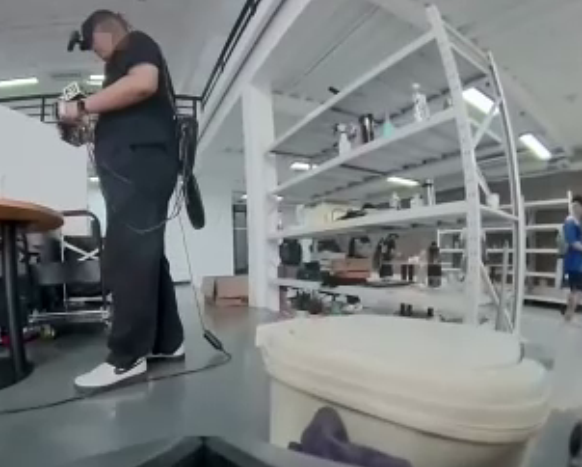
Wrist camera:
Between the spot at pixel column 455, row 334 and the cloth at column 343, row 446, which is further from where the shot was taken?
spot at pixel column 455, row 334
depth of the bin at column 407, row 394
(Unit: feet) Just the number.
0.6
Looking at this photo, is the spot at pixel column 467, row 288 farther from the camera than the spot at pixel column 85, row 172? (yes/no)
no
